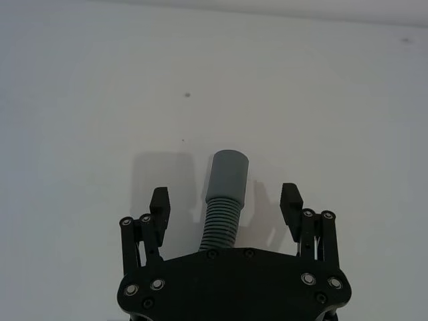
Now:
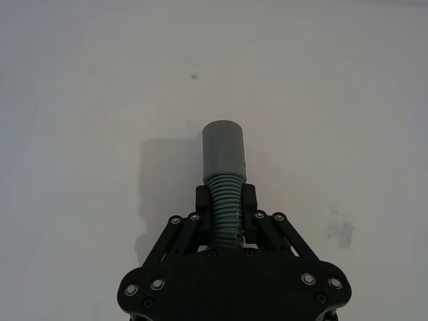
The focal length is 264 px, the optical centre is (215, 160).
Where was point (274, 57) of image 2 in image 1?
[260, 75]
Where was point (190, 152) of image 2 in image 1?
[186, 167]
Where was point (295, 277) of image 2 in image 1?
on the gripper
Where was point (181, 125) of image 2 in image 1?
[177, 141]
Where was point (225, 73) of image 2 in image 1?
[216, 92]
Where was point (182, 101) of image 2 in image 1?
[177, 119]
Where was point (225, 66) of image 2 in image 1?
[215, 85]
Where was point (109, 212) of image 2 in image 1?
[113, 226]
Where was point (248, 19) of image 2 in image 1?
[235, 40]
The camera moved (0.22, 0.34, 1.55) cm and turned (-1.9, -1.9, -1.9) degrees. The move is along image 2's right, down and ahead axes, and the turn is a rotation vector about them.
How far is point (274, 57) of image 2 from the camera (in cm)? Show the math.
In image 1: (260, 75)
Lens distortion: small
With the camera's turn undone = (260, 75) rotated by (1.9, 1.9, 1.9) degrees = (273, 66)
Disparity in y = 66 - 57 = 9 px, too small to triangulate
Depth ≈ 22.3 cm
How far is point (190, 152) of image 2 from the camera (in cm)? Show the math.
In image 1: (186, 167)
Lens distortion: small
With the camera's turn undone = (186, 167) rotated by (1.9, 1.9, 1.9) degrees = (195, 157)
Disparity in x = 195 - 190 = 5 px, too small to triangulate
Depth ≈ 18.1 cm
